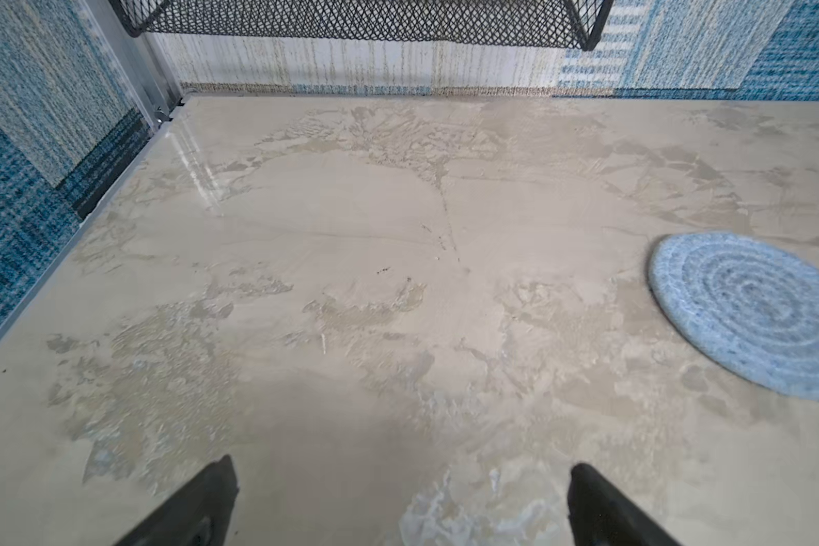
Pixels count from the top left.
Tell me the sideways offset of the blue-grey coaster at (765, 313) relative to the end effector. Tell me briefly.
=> Just about 206 mm to the right.
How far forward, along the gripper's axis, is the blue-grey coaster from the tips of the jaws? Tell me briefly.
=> Something like 102 mm.
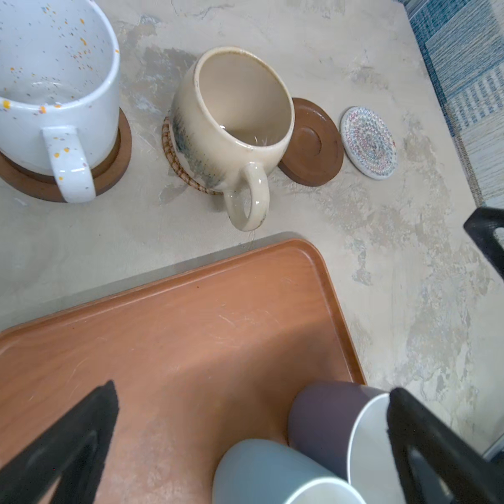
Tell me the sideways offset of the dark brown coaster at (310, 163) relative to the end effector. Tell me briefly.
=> Just about 77 mm to the right.
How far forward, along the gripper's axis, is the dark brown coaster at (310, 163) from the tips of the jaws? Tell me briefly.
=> Something like 290 mm.
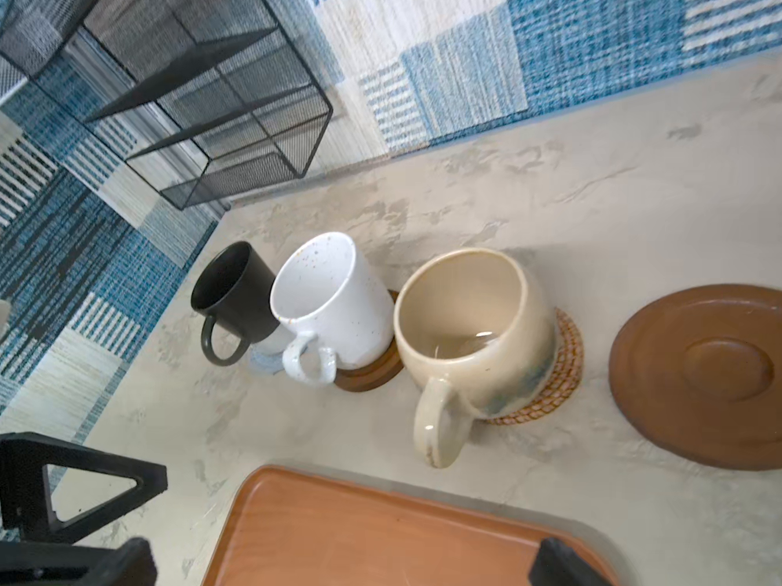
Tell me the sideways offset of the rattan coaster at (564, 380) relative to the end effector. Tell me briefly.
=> Just about 159 mm to the right.
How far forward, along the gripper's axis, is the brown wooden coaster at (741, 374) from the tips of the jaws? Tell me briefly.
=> Something like 127 mm.
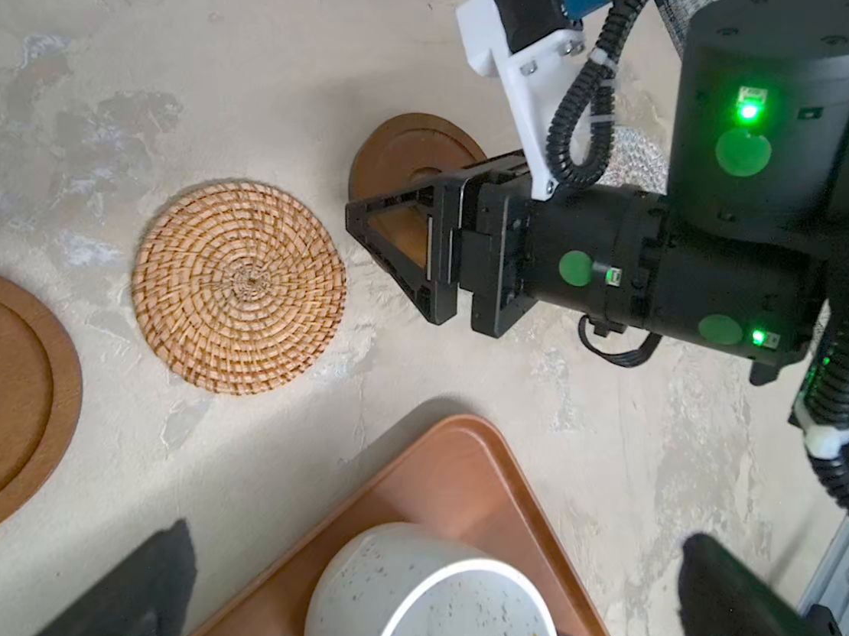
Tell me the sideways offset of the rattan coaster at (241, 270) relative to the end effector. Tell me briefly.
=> Just about 100 mm to the left.
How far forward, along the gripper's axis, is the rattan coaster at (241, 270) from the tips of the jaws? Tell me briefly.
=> Something like 185 mm.
